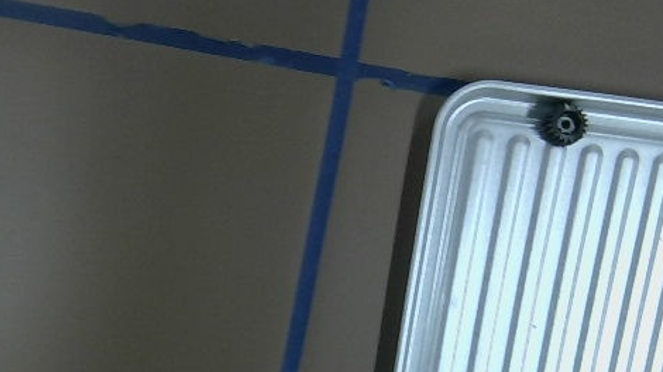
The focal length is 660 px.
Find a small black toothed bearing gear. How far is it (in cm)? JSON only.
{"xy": [562, 127], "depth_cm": 34.8}
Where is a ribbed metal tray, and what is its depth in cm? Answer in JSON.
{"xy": [574, 324], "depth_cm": 37.1}
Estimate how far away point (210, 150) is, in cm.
36.1
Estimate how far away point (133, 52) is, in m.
0.355
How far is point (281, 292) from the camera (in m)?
0.373
